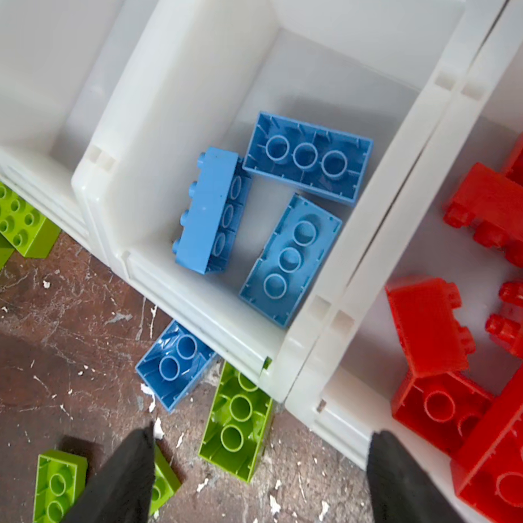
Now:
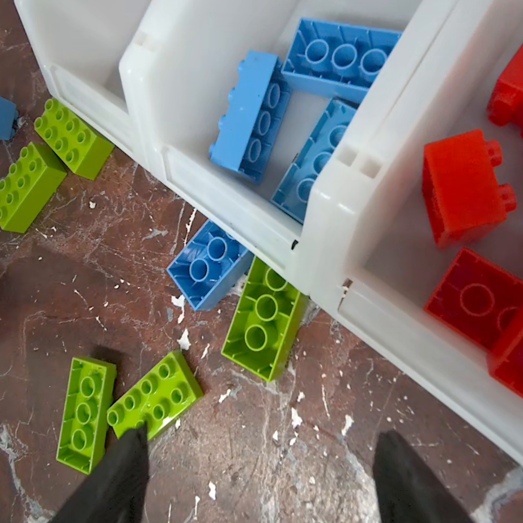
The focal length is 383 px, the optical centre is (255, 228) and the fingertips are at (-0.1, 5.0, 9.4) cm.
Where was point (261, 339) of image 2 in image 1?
[237, 439]
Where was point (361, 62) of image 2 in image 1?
[322, 162]
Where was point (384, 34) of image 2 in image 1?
[344, 136]
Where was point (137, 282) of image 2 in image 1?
[102, 369]
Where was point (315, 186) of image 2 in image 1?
[287, 320]
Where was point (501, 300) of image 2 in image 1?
[461, 407]
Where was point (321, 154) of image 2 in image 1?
[286, 250]
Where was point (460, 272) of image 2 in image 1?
[423, 379]
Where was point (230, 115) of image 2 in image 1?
[193, 212]
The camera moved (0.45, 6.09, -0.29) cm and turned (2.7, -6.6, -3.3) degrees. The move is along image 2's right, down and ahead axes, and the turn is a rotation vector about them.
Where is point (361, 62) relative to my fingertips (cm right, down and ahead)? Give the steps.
Match in image 1: (322, 162)
Lens distortion: small
Without the rotation = (322, 162) rotated by (-2.7, 6.6, 3.3) degrees = (371, 184)
Disparity in y = 184 − 62 = 122 px
Pixels from centre = 184 − 228 = -44 px
Depth = (focal length × move down − pixels from centre × move ahead) ÷ disparity = (383 × 6.09 − (-44) × (-0.29)) ÷ 122 = (2332.47 − 12.76) ÷ 122 = 2319.71 ÷ 122 = 19.0 cm
Right of the camera ≈ 5.3 cm
Down from the camera ≈ -7.7 cm
Offset = (right, down, depth) − fingertips = (5.3, -7.7, 19.0) − (-0.1, 5.0, 9.4) = (5.4, -12.7, 9.6) cm
Between the fingers? no
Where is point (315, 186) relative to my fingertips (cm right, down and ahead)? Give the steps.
Match in image 1: (287, 320)
Lens distortion: small
Without the rotation = (287, 320) rotated by (-2.7, 6.6, 3.3) degrees = (327, 344)
Disparity in y = 344 − 186 = 158 px
Pixels from centre = 344 − 228 = 116 px
Depth = (focal length × move down − pixels from centre × move ahead) ÷ disparity = (383 × 6.09 − 116 × (-0.29)) ÷ 158 = (2332.47 − (-33.64)) ÷ 158 = 2366.11 ÷ 158 = 15.0 cm
Right of the camera = (x − centre x) × depth ÷ focal length = (315 − 255) × 15.0 ÷ 383 = 2.3 cm
Down from the camera = (y − centre y) × depth ÷ focal length = (186 − 228) × 15.0 ÷ 383 = -1.6 cm
Offset = (right, down, depth) − fingertips = (2.3, -1.6, 15.0) − (-0.1, 5.0, 9.4) = (2.4, -6.6, 5.6) cm
Between the fingers? no
